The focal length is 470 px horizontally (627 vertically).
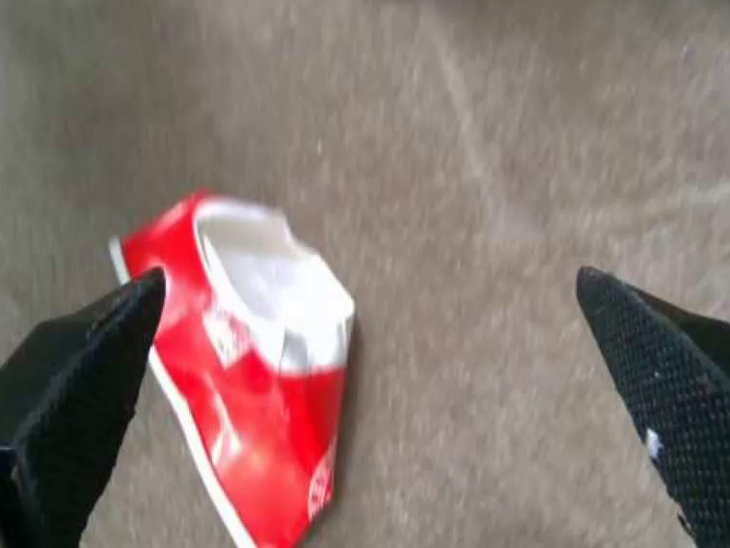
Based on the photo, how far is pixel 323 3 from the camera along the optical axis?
1.237ft

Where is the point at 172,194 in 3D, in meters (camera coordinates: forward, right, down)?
(0.305, -0.129, -0.040)

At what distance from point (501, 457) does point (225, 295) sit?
16.7 centimetres

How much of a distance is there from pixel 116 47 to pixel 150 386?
19.9 cm

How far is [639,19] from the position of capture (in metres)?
0.396

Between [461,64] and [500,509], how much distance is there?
241 mm

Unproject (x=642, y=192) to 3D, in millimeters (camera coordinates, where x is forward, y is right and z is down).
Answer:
(339, 190, -42)

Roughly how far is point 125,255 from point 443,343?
19.7 centimetres

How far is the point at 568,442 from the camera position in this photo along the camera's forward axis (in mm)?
275

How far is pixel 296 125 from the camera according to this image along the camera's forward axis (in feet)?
1.100

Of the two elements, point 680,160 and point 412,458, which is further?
point 680,160

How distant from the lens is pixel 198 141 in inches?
12.62

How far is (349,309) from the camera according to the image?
0.280m

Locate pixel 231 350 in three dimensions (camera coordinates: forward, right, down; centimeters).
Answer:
(25.3, -7.3, 3.1)

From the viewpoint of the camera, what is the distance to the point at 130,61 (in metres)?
0.333

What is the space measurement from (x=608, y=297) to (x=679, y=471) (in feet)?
0.102

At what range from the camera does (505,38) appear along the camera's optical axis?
1.245ft

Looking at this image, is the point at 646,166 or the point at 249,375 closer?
the point at 249,375

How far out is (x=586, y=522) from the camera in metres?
0.263

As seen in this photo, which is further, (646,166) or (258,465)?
(646,166)

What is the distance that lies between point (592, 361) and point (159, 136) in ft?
0.985
